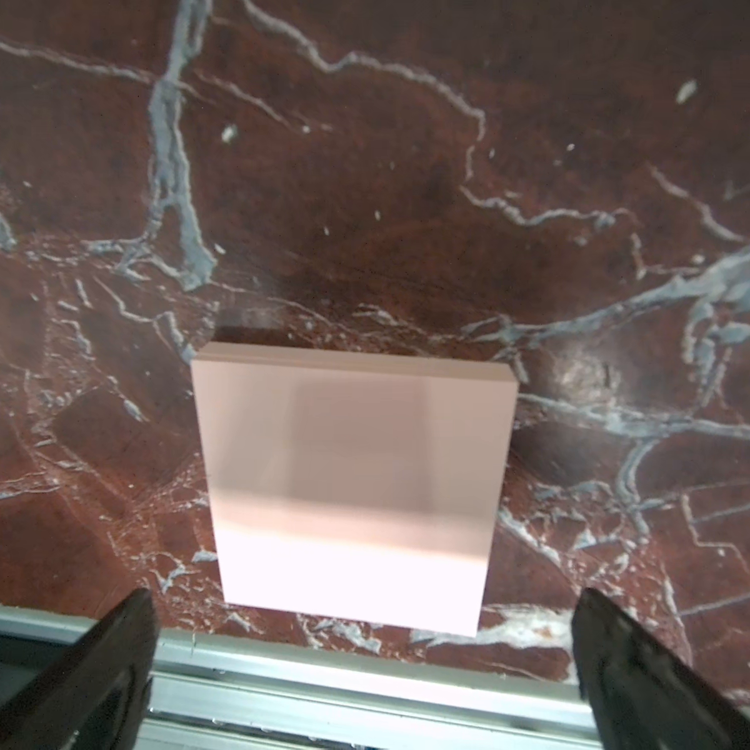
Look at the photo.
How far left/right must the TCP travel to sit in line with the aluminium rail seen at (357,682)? Best guess: 0.1 inches left.
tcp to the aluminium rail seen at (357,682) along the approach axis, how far The aluminium rail seen at (357,682): 1.0 inches.
